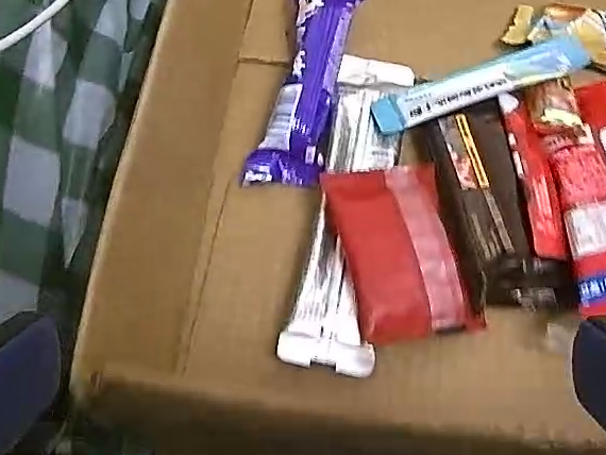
(1) The red snack packet near (399, 255) — depth?
A: 0.16 m
B: 0.33 m
Solution: B
(2) How much length does the red snack packet near (399, 255) have?
A: 0.11 m
B: 0.05 m
C: 0.07 m
Solution: C
(3) I'm about to grab the red snack packet near (399, 255). How wide is it?
A: 0.03 m
B: 0.02 m
C: 0.01 m
D: 0.05 m
Solution: D
(4) How far away does the black packet near (482, 207) sit from the point where this was shot?
A: 0.99 m
B: 0.34 m
C: 0.70 m
D: 0.49 m
Solution: B
